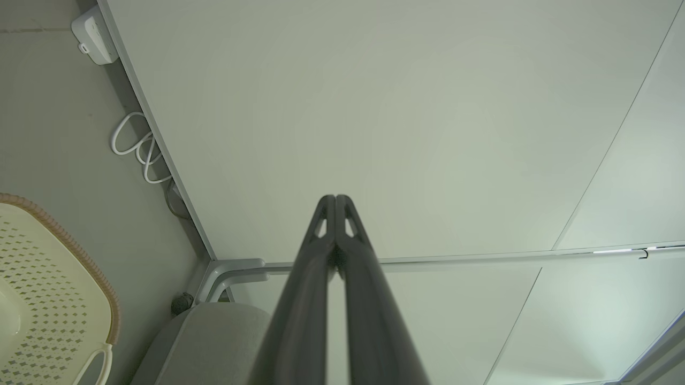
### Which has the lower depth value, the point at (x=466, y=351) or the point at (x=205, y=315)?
The point at (x=205, y=315)

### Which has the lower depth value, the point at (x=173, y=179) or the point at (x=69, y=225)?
The point at (x=69, y=225)

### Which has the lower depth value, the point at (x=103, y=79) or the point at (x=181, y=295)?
The point at (x=103, y=79)

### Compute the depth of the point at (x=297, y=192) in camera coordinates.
Roughly 74 centimeters

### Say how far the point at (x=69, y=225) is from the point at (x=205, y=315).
Roughly 35 centimeters

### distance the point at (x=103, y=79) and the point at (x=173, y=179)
Roughly 31 centimeters

